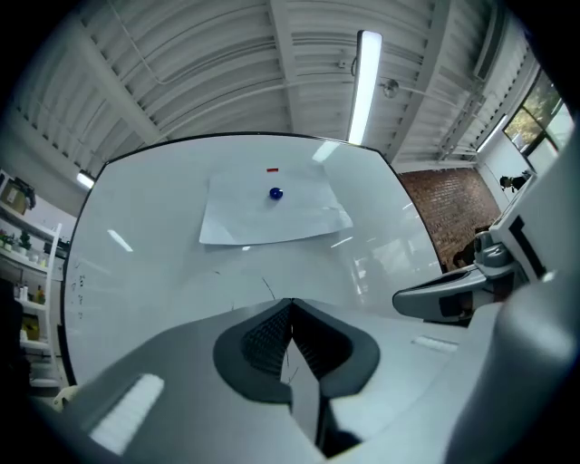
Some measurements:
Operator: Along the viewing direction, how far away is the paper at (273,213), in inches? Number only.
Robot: 10.3
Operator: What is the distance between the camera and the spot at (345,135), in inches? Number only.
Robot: 60.3
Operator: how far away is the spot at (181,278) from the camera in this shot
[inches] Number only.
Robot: 7.1
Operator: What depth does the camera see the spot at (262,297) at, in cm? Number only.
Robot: 19.9
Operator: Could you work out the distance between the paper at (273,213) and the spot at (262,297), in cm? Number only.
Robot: 15.3
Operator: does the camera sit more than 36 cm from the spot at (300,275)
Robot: No
